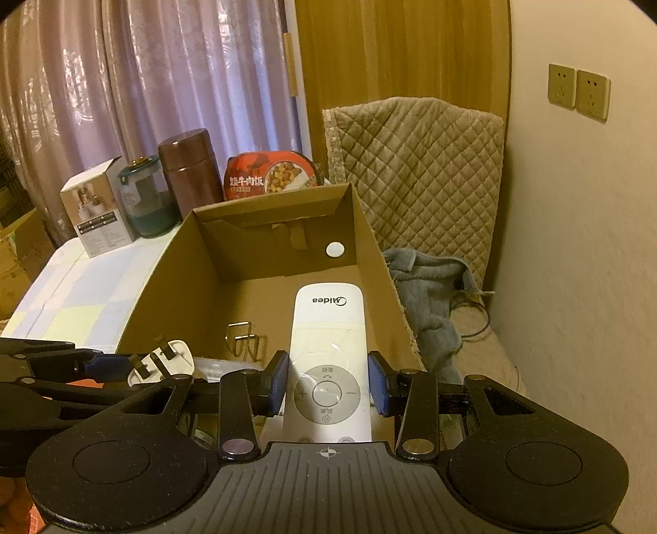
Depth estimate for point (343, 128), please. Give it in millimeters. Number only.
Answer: 544
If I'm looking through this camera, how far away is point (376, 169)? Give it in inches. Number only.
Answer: 23.6
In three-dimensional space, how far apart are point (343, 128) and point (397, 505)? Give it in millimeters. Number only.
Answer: 607
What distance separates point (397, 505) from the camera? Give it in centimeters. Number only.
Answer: 4.2
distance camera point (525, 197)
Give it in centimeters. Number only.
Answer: 62.3
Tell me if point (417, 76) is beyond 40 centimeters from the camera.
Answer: Yes
